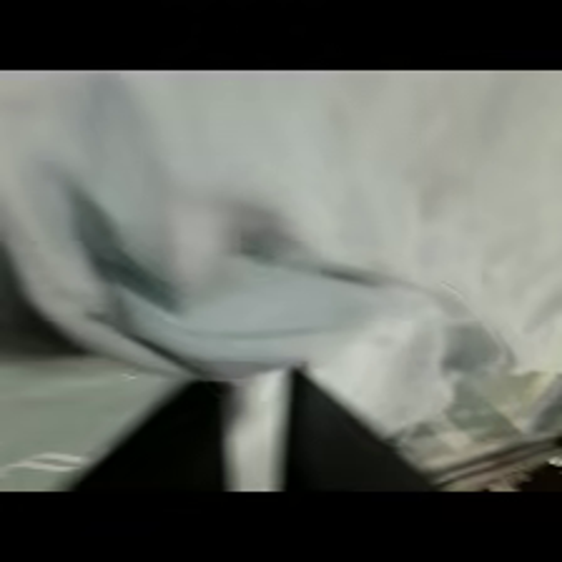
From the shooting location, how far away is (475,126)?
0.567ft

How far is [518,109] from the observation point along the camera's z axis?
0.582ft

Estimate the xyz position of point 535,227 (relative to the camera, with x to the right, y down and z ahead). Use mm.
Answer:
(109, -25, 240)

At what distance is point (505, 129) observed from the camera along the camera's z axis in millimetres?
182

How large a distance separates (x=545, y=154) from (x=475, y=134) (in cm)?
4.4

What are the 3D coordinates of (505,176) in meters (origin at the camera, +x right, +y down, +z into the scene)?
(0.081, -0.038, 0.201)

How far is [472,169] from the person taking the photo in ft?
0.616

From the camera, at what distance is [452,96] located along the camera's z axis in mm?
158

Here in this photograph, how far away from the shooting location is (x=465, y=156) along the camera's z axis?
0.593 feet

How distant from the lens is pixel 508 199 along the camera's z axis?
8.38 inches

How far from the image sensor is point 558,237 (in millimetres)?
258

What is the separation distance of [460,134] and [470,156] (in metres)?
0.013

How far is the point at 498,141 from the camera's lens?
184 millimetres

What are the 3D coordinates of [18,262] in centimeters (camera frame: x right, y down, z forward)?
(-4.9, -0.6, 12.2)
